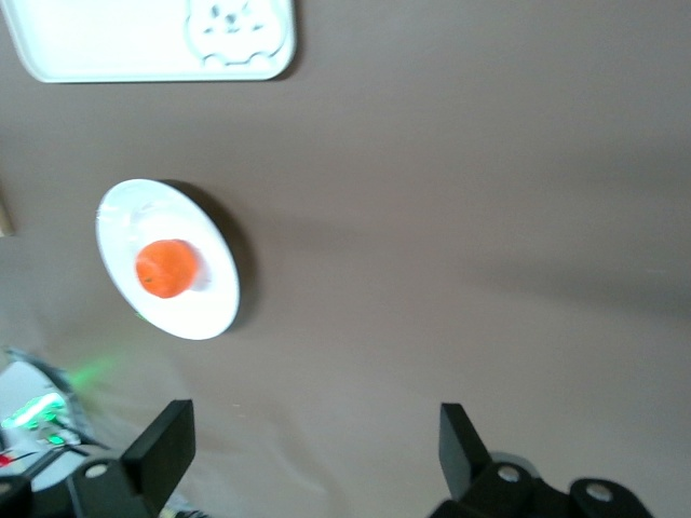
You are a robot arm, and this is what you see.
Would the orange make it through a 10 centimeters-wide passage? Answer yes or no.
yes
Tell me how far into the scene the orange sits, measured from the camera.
approx. 50.2 centimeters
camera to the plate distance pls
approx. 55.4 centimeters
